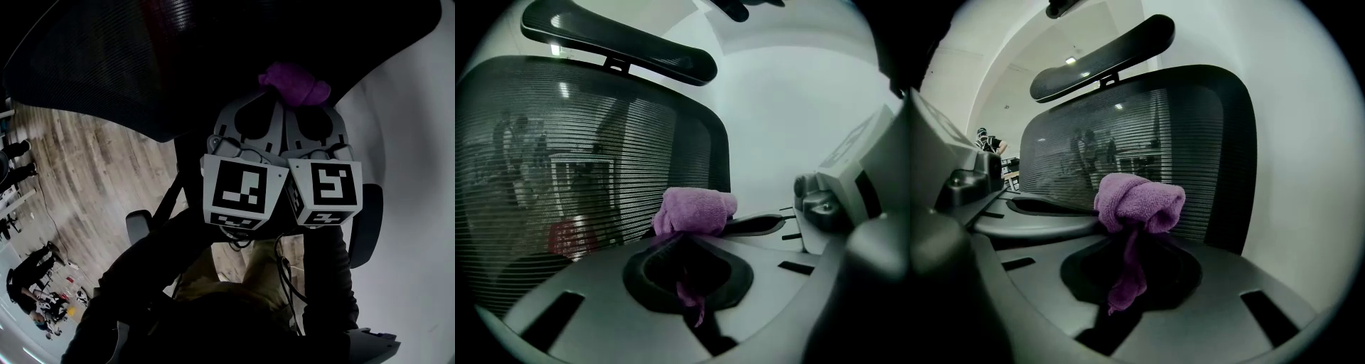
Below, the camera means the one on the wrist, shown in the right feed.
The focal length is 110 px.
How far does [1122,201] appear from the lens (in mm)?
90

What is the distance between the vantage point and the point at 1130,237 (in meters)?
0.095

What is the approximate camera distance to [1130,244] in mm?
95

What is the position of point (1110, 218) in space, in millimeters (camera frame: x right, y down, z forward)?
(-20, 33, 87)

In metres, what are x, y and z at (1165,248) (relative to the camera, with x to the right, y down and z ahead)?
(0.022, 0.048, 0.066)

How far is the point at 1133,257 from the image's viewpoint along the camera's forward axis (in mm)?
94

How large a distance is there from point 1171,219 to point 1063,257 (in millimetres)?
90

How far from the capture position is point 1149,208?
8.4 cm

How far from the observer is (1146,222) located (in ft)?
0.307

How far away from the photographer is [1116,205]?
0.087m

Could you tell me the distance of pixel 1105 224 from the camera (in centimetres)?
8.9

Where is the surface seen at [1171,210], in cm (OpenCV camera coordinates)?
(3.4, 2.8, 9.1)

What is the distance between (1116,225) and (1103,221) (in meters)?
0.012

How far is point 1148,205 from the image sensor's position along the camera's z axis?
0.277 ft

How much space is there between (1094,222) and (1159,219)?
61 mm

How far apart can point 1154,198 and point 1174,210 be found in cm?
2.5
